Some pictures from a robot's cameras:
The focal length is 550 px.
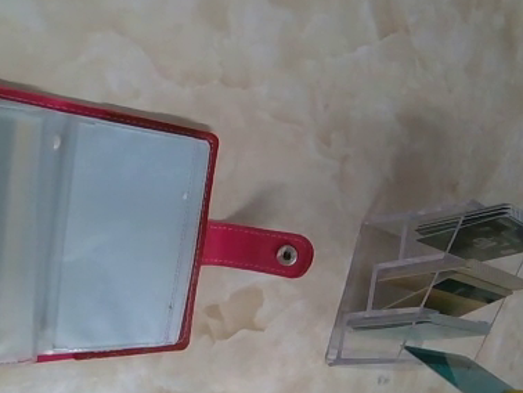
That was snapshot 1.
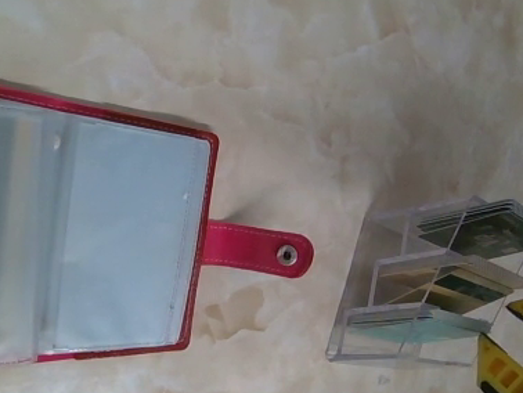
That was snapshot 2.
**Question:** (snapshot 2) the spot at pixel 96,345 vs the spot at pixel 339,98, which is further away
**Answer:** spot at pixel 339,98

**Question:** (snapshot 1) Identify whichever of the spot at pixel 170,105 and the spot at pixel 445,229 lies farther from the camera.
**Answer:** spot at pixel 445,229

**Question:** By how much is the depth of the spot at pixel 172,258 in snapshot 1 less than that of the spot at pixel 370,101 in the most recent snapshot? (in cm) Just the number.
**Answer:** 9.9

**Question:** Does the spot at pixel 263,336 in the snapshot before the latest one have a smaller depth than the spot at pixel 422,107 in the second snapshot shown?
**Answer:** Yes

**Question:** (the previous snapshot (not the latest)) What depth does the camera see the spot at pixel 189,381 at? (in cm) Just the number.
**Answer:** 26.6

